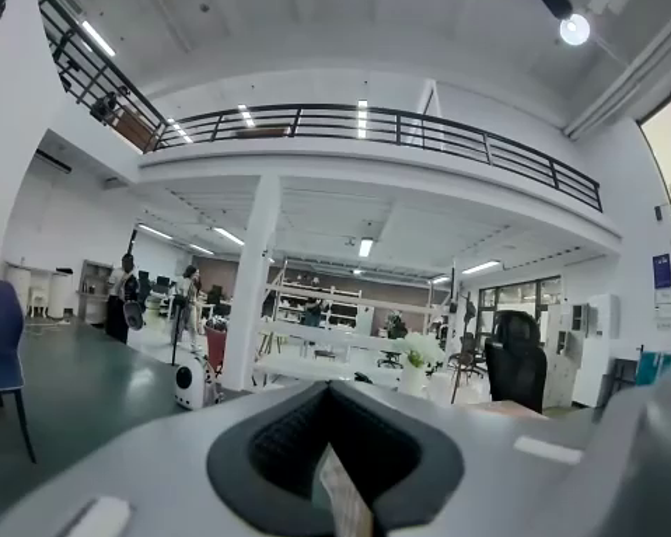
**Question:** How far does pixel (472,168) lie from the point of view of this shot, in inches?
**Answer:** 81.1 in

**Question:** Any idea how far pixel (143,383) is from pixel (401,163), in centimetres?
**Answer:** 352.9 cm

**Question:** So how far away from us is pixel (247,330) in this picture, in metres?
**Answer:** 1.952 m

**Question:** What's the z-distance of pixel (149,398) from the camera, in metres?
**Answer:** 1.260 m

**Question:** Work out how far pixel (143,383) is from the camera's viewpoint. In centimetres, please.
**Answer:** 145.1 cm

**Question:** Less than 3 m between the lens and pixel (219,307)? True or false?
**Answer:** false

